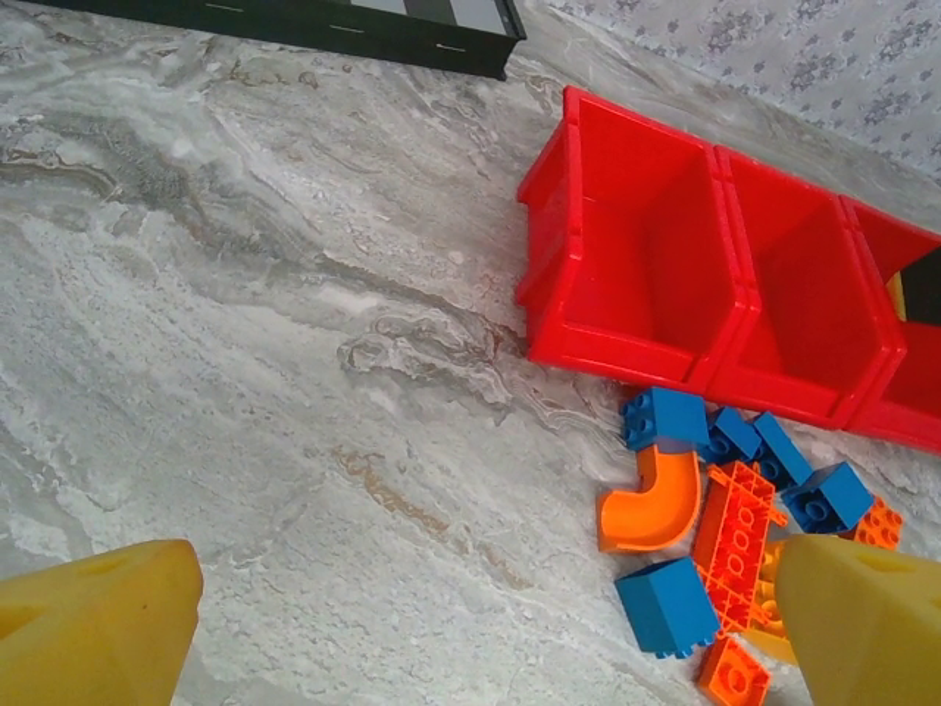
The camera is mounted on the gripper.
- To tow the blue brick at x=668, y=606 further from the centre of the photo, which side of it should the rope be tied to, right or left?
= right
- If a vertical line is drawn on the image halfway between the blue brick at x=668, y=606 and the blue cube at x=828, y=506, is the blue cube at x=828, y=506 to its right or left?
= right
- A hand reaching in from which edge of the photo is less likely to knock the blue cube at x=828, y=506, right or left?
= left
